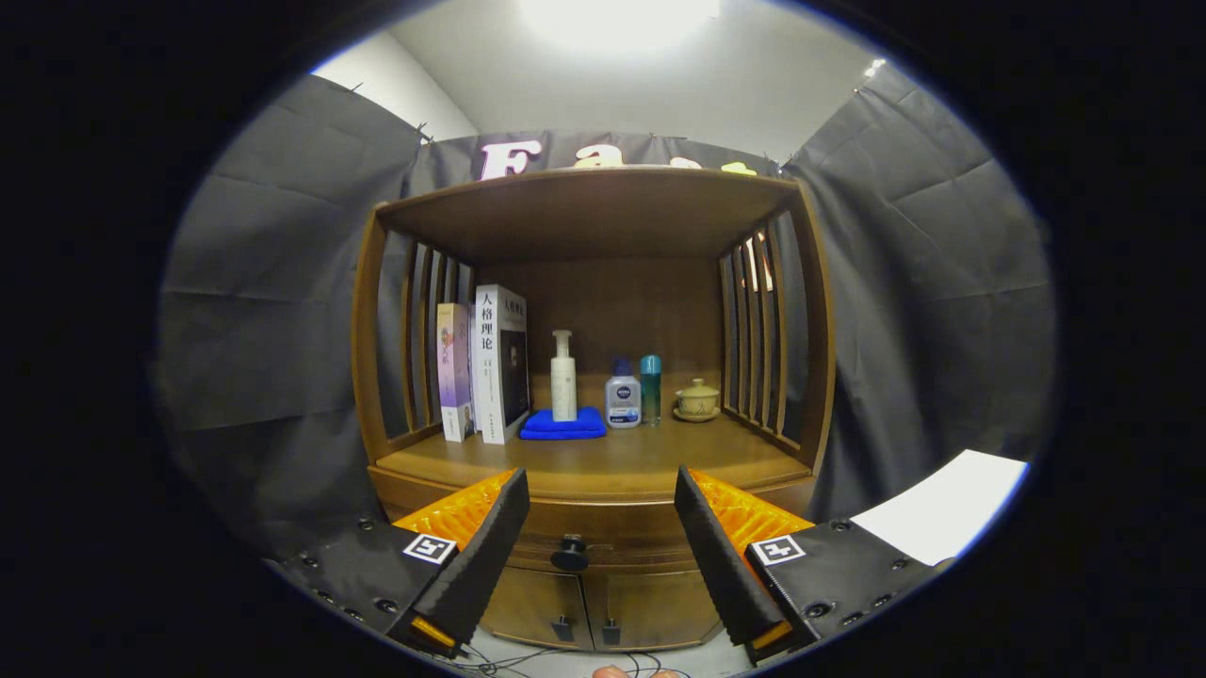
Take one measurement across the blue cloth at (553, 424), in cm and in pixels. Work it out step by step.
Real span ≈ 12.4 cm
Opposite edges: (523, 426), (602, 421)
Span in the image = √((602 − 523)² + (426 − 421)²) = 79 px
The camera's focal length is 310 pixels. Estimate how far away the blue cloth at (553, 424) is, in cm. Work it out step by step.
Distance = focal length × real span ÷ span in the image = 310 × 12.4 ÷ 79 = 48.7 cm
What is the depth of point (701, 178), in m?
0.283
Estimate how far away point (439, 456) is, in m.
0.347
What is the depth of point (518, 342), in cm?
52.7
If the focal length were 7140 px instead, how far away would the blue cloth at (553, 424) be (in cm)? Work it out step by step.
Distance = focal length × real span ÷ span in the image = 7140 × 12.4 ÷ 79 = 1120.7 cm
